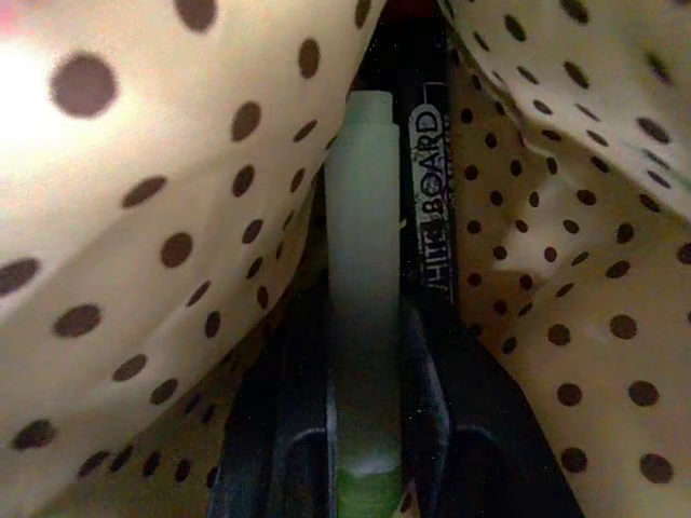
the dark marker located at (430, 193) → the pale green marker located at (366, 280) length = 3 centimetres
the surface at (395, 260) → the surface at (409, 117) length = 4 centimetres
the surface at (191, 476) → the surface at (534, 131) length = 10 centimetres
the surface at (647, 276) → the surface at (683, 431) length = 3 centimetres
